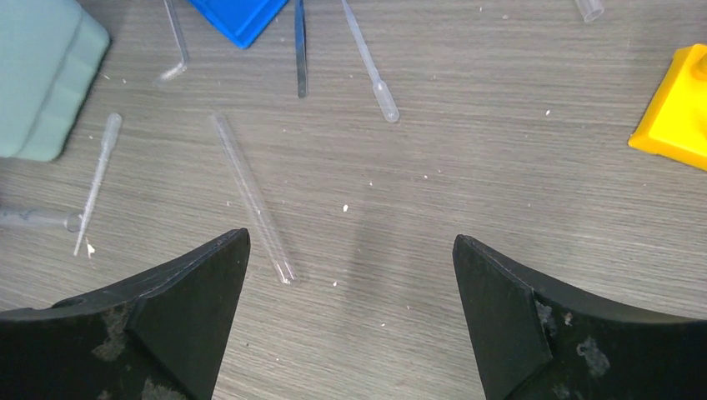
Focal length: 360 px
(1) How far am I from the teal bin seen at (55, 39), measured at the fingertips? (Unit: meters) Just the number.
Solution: 0.410
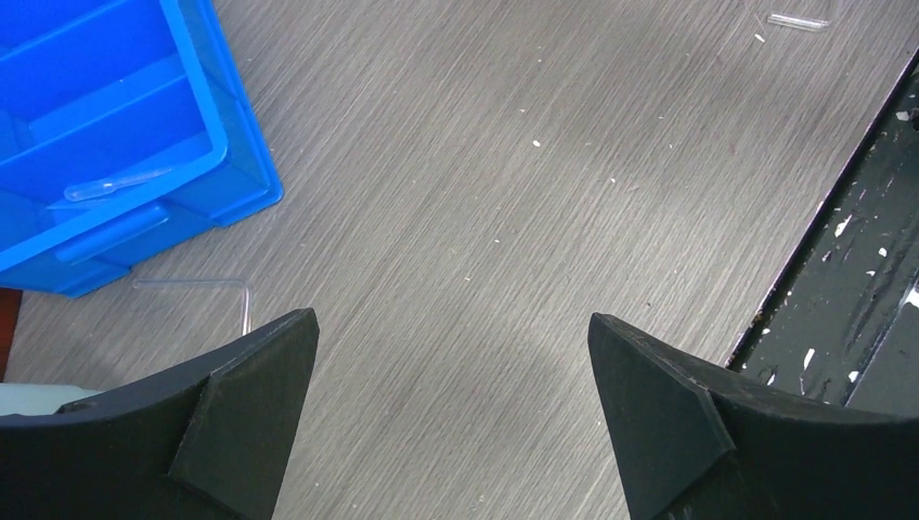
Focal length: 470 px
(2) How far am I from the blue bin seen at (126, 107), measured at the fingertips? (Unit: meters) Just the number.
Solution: 0.316
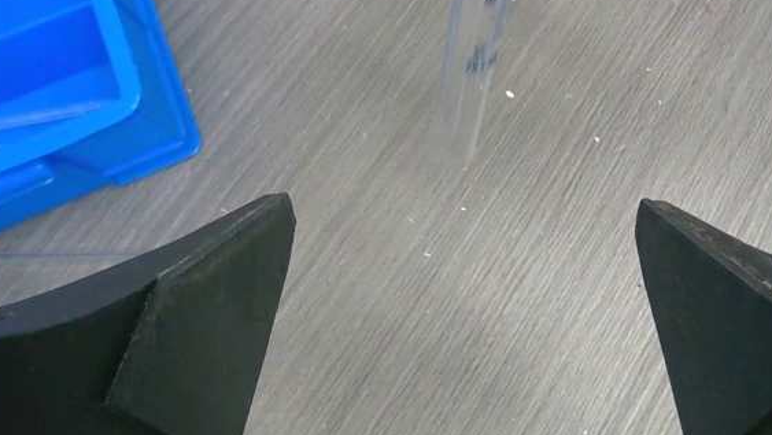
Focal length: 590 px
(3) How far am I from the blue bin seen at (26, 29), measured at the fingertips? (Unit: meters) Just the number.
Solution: 0.319
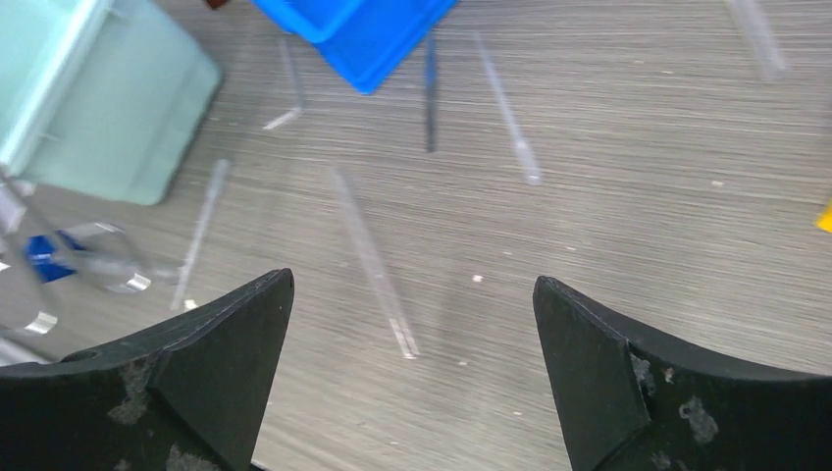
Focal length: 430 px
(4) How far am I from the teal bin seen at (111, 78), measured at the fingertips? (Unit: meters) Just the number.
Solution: 0.358
